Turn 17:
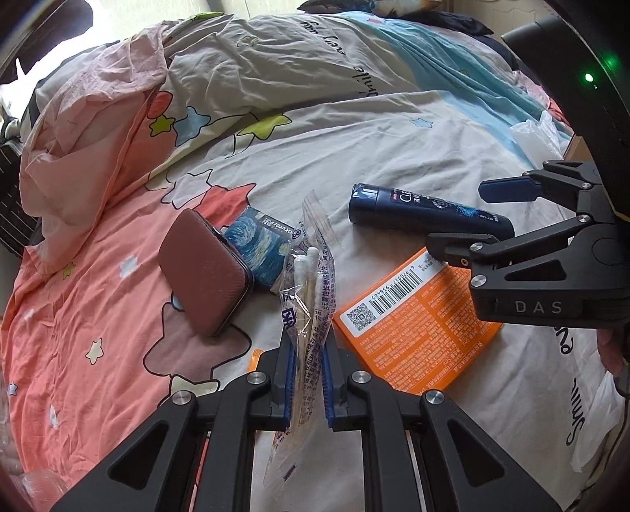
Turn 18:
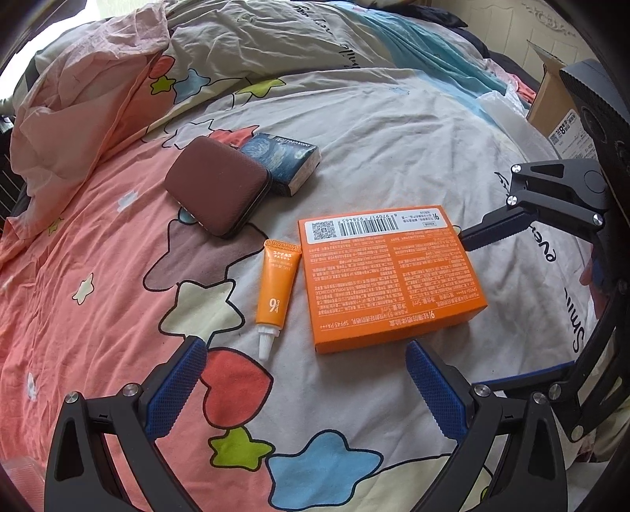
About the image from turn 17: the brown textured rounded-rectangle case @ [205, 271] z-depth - 0.160 m.
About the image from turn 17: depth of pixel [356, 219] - 0.169 m.
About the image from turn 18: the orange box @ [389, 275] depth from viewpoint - 0.121 m.
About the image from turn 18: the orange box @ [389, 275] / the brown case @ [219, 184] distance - 0.131 m.
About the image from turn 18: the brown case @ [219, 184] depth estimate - 0.161 m.
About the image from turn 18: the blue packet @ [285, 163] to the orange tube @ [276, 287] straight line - 0.092 m.
